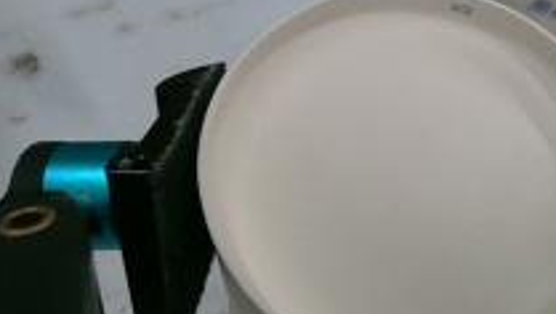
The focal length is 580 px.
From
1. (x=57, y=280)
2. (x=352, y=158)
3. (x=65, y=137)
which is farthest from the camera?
(x=65, y=137)

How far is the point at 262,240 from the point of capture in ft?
0.275

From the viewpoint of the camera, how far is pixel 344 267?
0.080m

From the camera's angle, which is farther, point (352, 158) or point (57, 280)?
point (352, 158)

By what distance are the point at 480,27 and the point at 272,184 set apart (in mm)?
45

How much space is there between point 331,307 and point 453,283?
0.017m

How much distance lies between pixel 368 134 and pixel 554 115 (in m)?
0.030

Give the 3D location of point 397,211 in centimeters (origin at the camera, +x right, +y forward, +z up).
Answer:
(1.7, 8.3, -0.8)

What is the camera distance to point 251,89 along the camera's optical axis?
0.306 feet

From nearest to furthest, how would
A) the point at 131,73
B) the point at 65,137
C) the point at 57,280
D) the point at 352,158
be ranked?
the point at 57,280
the point at 352,158
the point at 65,137
the point at 131,73

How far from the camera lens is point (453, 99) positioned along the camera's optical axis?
90mm

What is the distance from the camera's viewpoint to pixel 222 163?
8.8cm

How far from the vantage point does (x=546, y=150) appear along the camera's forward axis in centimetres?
8.5

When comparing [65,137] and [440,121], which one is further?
[65,137]

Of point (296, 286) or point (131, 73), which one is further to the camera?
point (131, 73)

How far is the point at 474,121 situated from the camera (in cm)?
8.8

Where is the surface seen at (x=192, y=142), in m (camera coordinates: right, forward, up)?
(-0.013, 0.091, 0.002)

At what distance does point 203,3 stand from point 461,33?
0.394 meters

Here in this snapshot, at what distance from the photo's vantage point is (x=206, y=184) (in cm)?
8.3

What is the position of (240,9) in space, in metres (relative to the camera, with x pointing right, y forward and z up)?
(-0.028, 0.461, 0.117)

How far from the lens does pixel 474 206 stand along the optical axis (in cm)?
8.2
